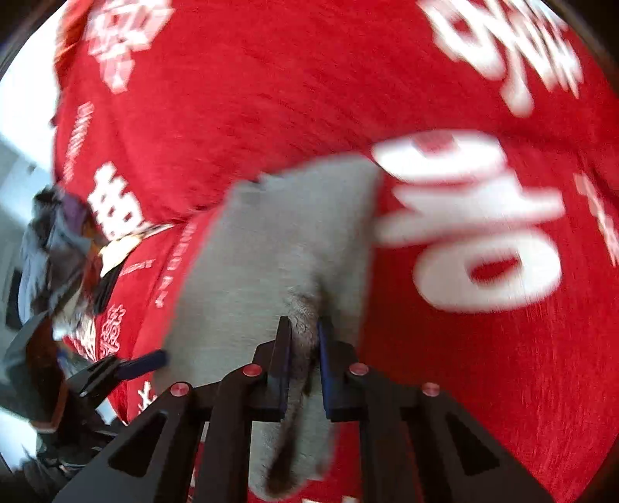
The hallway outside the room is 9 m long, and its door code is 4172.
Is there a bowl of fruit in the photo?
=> No, there is no bowl of fruit in the photo.
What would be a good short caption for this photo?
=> Gripper holding grey fabric
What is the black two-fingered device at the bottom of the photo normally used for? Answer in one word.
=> Gripping
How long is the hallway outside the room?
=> The hallway outside the room is 9 m long.
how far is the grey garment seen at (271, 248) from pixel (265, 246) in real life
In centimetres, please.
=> 0.7
